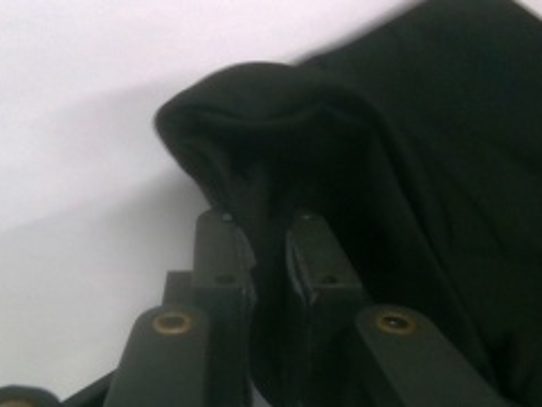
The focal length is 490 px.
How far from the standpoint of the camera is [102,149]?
0.132 meters

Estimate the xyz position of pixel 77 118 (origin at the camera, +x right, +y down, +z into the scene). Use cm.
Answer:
(-5.5, -2.4, 13.3)

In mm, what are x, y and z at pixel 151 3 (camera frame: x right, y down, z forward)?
(-40, -67, 161)

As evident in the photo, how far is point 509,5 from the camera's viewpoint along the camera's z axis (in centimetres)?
24.8

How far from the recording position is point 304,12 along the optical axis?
18.8 centimetres

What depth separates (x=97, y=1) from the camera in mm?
152

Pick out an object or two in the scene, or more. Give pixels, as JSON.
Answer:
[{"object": "cloth", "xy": [520, 172]}]

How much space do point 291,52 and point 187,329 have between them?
0.426 ft

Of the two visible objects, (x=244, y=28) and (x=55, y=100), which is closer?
(x=55, y=100)

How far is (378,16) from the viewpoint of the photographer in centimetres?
20.6

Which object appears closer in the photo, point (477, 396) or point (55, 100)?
point (477, 396)

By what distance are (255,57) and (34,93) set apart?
0.074m

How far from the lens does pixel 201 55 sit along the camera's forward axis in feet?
0.526

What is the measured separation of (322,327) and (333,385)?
0.033ft

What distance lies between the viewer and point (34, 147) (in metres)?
0.124

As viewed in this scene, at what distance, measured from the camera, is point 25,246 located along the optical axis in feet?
0.371
